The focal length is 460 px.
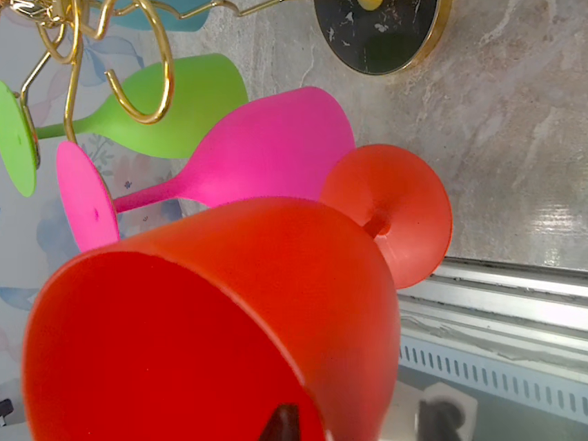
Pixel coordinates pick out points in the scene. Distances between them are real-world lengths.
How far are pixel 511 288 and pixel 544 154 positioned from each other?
0.419ft

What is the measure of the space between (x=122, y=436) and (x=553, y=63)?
0.359 metres

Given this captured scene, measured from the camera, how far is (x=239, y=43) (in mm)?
621

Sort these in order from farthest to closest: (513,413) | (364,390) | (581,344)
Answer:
(513,413) → (581,344) → (364,390)

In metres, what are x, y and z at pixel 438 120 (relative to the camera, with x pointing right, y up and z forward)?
(0.141, 0.091, 0.430)

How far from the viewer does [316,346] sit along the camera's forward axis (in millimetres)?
93

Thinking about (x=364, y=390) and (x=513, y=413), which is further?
(x=513, y=413)

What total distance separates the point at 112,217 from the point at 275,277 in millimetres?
174

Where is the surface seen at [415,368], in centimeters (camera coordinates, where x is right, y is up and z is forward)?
(14.5, -16.0, 54.8)

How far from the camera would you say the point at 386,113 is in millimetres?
474

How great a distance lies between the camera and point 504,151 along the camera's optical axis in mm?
389

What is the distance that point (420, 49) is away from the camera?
0.401 meters

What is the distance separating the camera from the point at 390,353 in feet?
0.400

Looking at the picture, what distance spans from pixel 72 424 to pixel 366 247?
89 millimetres

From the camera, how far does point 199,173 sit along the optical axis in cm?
30.4

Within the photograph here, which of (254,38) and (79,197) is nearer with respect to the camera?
(79,197)

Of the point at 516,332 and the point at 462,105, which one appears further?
the point at 516,332

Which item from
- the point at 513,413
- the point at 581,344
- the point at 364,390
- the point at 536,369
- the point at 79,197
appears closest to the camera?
the point at 364,390

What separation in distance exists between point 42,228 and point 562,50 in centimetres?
76.3

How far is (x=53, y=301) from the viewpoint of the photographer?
0.398ft

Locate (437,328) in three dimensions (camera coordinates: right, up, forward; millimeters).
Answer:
(159, -110, 508)

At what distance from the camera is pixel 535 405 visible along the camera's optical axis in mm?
441

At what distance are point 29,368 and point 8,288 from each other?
73.5cm
